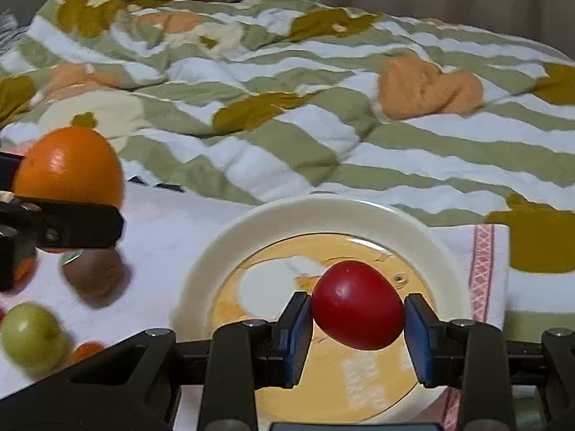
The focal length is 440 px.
Q: Does the green apple located at (x=31, y=329) fall short of being as far from the camera as the red tomato located at (x=358, y=305)?
A: no
Q: If sunlight bounced off a mirror at the green apple located at (x=31, y=329) and landed on the red tomato located at (x=358, y=305), which way in the frame would the reflected light travel, right or left?
A: right
Q: If the camera may only move in a straight line, which of the red tomato located at (x=358, y=305) or the green apple located at (x=31, y=329) is the shorter trip to bump?
A: the red tomato
Q: If a person looks straight into the lens, is the red tomato located at (x=358, y=305) on their right side relative to the green apple located at (x=31, y=329)?
A: no
